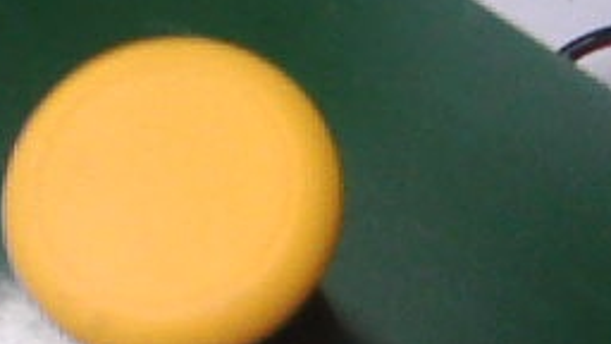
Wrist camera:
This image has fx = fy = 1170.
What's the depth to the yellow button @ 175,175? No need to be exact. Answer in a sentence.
Measured from the camera, the yellow button @ 175,175 is 0.10 meters away.
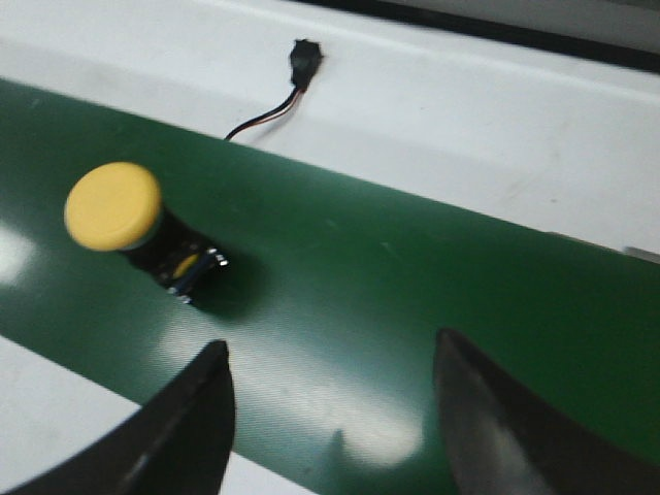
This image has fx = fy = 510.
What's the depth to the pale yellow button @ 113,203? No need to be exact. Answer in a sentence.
Measured from the camera, the pale yellow button @ 113,203 is 0.19 meters away.
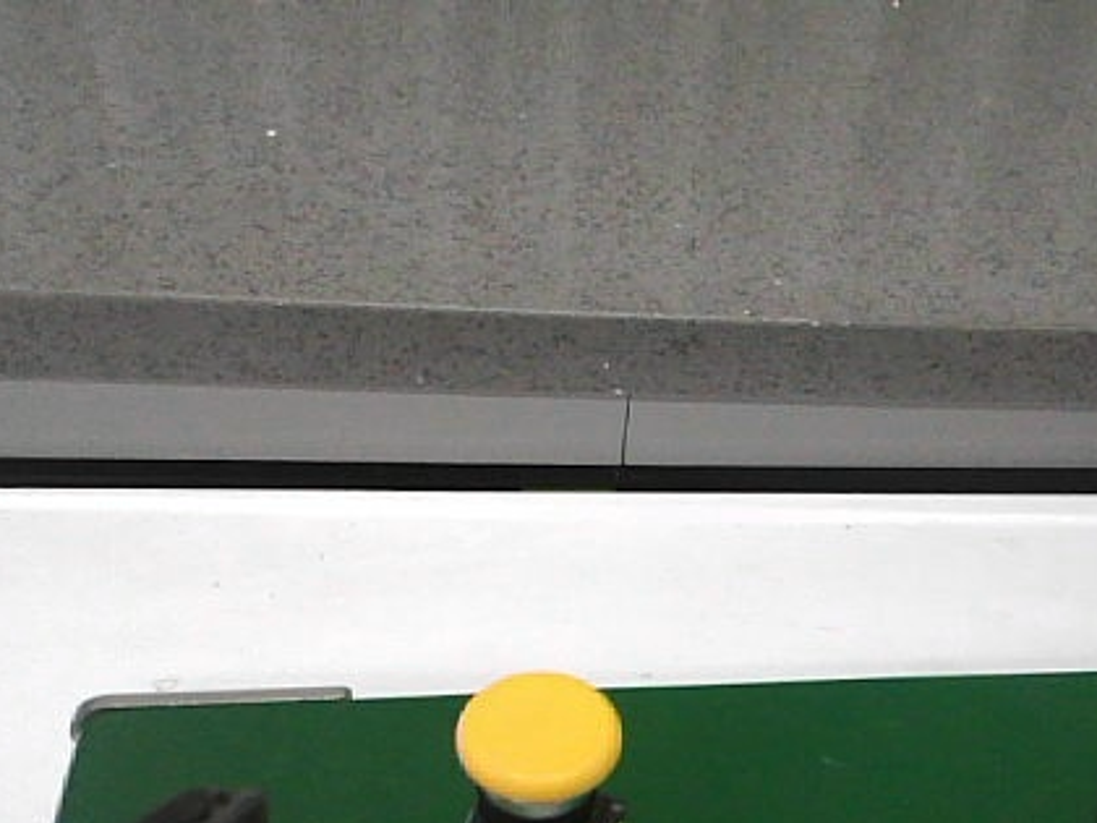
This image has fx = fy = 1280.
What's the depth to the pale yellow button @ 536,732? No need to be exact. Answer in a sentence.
Measured from the camera, the pale yellow button @ 536,732 is 0.29 meters away.
